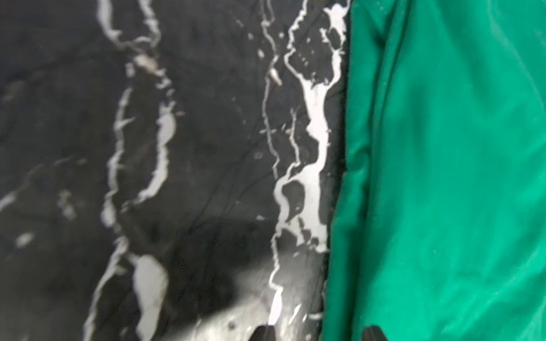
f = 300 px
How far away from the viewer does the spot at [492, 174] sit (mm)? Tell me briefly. Estimated at 121 mm.
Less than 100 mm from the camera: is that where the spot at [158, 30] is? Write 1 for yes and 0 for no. 1
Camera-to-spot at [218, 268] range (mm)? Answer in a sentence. The depth is 101 mm.
